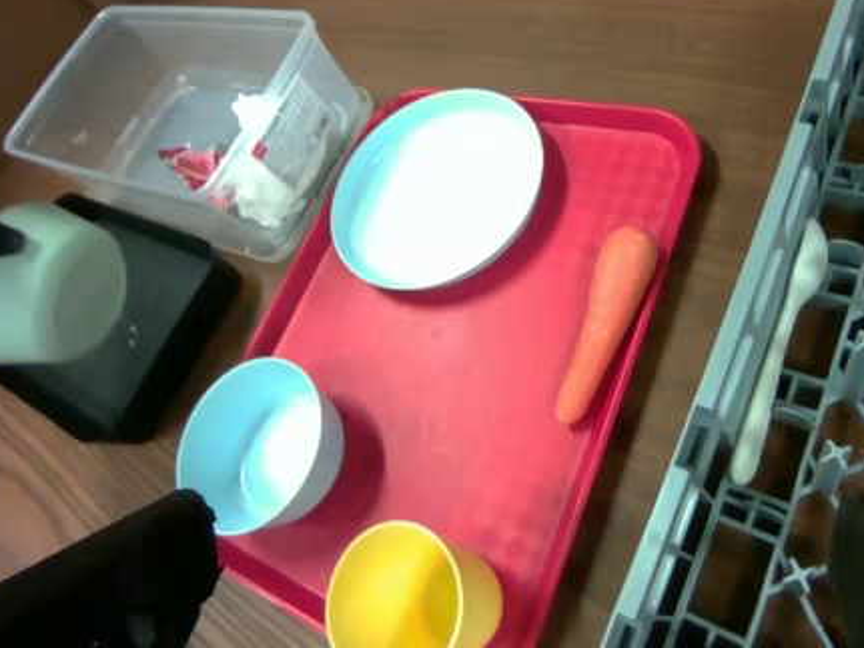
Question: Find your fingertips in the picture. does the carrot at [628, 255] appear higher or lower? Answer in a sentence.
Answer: The carrot at [628, 255] is higher in the picture.

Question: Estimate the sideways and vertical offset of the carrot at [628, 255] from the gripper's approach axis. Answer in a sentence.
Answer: Go 0.065 metres to the right and 0.081 metres down.

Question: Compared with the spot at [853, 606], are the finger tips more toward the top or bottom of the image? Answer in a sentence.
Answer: The finger tips are closer to the top edge than the spot at [853, 606].

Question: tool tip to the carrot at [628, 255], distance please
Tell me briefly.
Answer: About 0.324 metres.

